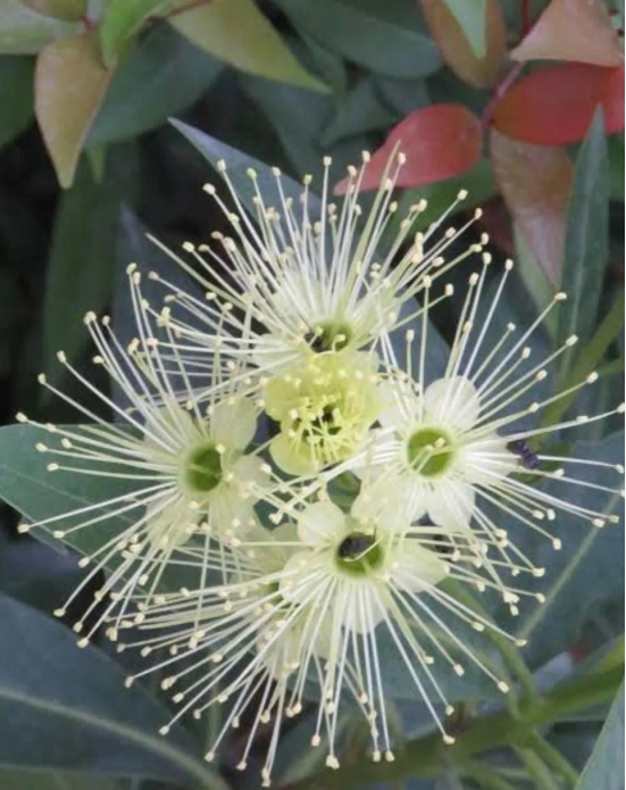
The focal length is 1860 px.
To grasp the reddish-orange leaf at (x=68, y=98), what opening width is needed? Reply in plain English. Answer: Around 0.8 cm, I'd say.
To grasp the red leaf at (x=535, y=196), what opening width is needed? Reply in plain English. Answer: Around 0.9 cm, I'd say.
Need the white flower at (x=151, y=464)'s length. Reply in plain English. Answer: It measures roughly 3.8 cm.
